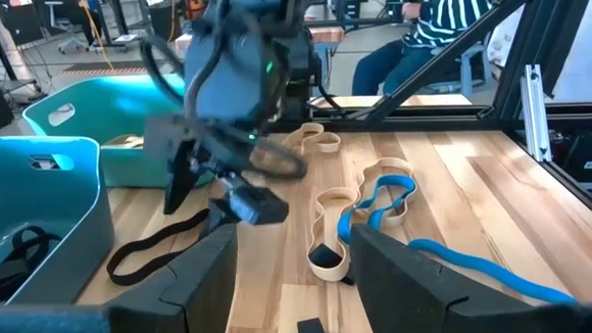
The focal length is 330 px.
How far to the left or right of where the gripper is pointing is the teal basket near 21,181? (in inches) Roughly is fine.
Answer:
12 in left.
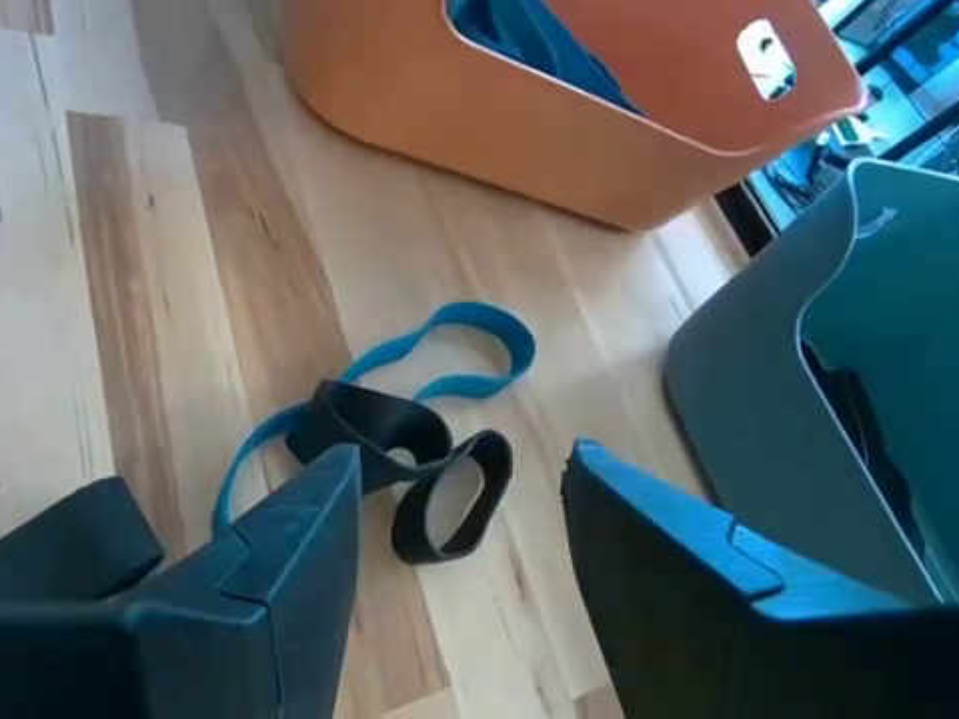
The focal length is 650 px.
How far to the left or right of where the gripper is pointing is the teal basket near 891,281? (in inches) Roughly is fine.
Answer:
10 in right.
